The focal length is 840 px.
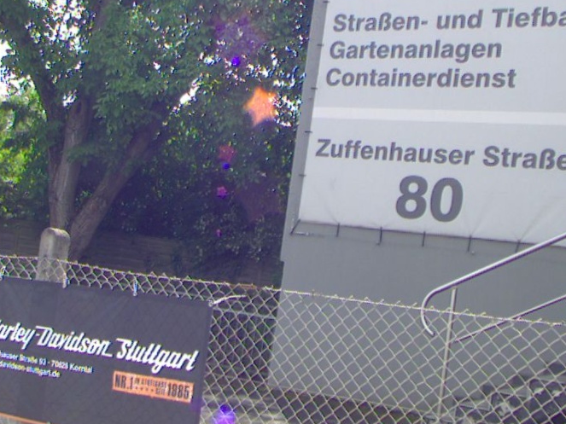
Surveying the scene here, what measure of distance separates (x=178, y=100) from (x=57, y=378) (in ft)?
39.0

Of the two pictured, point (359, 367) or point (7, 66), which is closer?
point (359, 367)

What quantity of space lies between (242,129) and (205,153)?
2890 mm

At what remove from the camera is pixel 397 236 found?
944 centimetres

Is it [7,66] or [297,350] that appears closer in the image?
[297,350]

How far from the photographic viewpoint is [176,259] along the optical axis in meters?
17.0

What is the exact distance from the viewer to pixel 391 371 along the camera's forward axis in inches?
363

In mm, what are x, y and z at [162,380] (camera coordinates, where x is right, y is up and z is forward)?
(-641, -859, 4355)

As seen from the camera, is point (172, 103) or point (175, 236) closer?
point (172, 103)

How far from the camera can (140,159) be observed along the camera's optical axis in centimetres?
1625

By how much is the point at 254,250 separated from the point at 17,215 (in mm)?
4952

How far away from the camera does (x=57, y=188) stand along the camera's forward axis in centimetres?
1629

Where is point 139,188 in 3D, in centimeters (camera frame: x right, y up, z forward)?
(-322, 51, 1863)

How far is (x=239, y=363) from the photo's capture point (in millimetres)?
4183

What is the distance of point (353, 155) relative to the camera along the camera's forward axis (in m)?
9.74

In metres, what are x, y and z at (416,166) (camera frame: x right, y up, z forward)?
(1.43, 0.46, 9.44)

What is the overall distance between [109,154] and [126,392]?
483 inches

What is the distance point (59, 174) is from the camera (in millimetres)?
16360

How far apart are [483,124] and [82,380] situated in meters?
5.91

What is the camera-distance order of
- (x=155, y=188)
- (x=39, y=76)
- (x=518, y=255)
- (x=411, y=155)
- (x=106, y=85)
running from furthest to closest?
1. (x=155, y=188)
2. (x=39, y=76)
3. (x=106, y=85)
4. (x=411, y=155)
5. (x=518, y=255)

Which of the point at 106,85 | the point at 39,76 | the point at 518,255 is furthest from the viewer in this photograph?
the point at 39,76

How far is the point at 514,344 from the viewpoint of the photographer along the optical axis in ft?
28.7

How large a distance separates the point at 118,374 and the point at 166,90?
30.4 feet
